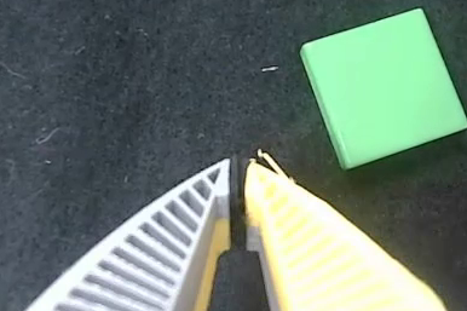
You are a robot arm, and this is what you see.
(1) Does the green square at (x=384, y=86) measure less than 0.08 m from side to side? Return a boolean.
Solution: true
